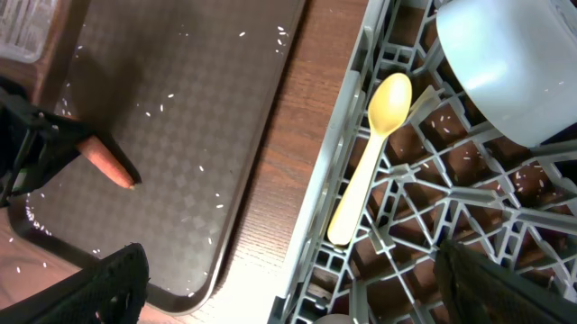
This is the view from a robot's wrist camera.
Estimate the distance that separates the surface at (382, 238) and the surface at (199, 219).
The distance is about 19 cm.

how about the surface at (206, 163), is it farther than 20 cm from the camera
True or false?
true

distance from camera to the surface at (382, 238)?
Roughly 25 cm from the viewpoint.

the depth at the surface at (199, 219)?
32 cm or so.

